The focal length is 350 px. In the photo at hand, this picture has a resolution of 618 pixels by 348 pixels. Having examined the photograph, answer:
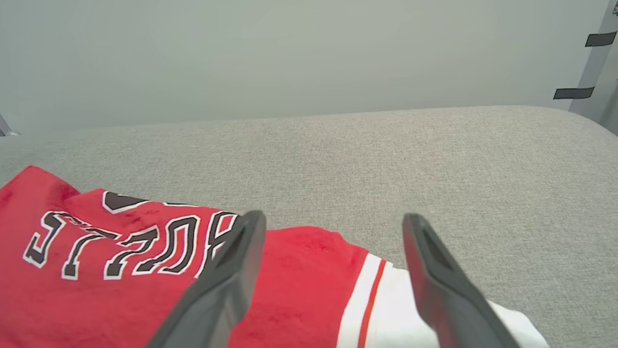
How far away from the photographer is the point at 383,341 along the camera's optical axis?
0.174 m

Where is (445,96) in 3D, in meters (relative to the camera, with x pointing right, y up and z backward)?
(0.251, 0.142, -0.629)

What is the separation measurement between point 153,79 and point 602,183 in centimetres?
70.1

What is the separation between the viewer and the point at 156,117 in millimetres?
720

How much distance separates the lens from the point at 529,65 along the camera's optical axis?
57.9 centimetres

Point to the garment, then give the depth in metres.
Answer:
[84,318], 0.195 metres

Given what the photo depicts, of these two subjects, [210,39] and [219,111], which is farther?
[219,111]

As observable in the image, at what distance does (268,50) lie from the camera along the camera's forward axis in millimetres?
613

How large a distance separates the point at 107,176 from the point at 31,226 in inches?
4.70

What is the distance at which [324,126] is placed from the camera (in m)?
0.421

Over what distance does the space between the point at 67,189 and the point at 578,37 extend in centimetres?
73.2

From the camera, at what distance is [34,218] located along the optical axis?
0.247 metres

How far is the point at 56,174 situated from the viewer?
0.369 metres

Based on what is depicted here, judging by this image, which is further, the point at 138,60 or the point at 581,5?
the point at 138,60

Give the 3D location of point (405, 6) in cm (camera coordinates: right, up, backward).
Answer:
(15.2, 26.3, -54.6)

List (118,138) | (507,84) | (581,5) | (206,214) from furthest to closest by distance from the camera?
(507,84) → (581,5) → (118,138) → (206,214)

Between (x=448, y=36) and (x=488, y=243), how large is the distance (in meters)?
0.438

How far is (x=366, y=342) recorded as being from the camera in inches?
6.82
